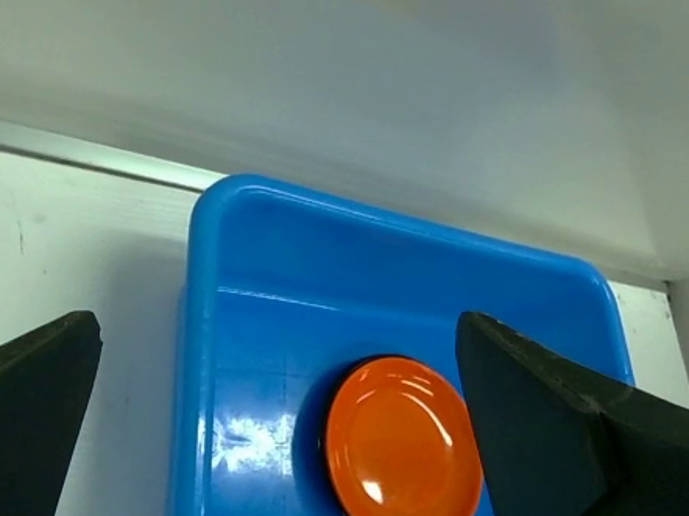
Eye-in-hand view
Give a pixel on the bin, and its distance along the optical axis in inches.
[243, 343], 18.7 in
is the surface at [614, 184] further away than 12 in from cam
yes
